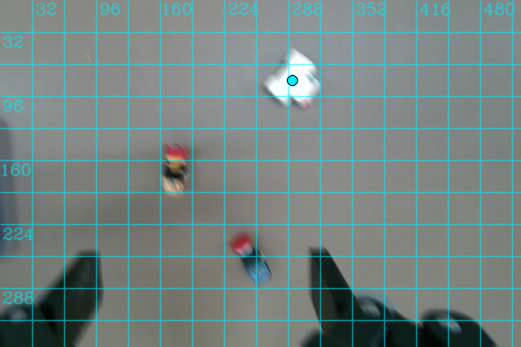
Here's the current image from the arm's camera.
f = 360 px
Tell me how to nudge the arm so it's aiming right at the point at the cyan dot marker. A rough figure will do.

Right 5 inches; up 3 inches

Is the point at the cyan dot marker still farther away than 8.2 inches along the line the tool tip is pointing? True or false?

True

